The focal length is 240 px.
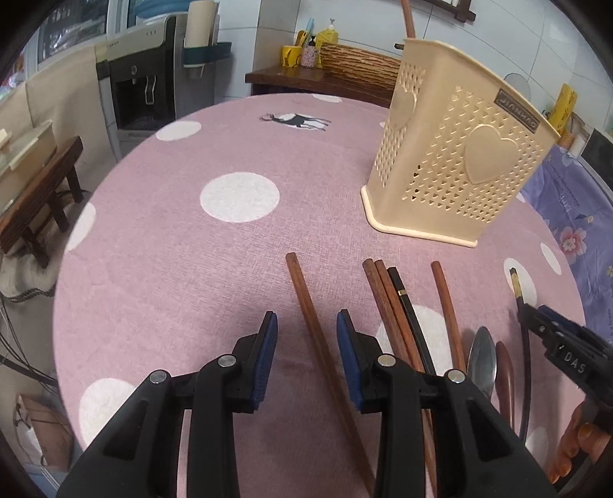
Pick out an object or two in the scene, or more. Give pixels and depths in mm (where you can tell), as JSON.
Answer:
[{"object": "round table", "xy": [161, 245], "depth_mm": 152}, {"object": "water dispenser", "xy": [142, 84]}, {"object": "steel spoon", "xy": [481, 356], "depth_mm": 113}, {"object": "dark sideboard", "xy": [307, 78], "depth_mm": 619}, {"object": "wooden spoon", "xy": [504, 375]}, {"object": "brown chopstick", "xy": [314, 329], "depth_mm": 130}]

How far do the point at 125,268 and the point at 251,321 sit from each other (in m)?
0.104

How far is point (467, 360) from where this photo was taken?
12.7cm

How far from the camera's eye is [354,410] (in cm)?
10.4

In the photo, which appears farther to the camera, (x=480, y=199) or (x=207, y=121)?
(x=207, y=121)

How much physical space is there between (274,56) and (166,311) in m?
1.042

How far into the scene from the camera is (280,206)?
0.640 ft

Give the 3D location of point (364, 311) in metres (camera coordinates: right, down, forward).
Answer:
(0.037, 0.040, 0.145)

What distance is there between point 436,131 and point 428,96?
0.025 meters

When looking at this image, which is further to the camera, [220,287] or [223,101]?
[223,101]

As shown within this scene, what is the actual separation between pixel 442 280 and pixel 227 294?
159mm

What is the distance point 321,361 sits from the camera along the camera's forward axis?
4.74 inches

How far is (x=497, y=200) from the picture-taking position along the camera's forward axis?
15.6 centimetres

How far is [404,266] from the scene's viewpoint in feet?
0.568

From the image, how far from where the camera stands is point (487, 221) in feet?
0.587

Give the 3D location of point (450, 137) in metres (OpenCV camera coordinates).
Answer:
(0.094, -0.074, 0.121)

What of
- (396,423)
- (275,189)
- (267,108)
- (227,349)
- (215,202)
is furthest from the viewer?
(267,108)

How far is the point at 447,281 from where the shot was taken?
0.560 ft
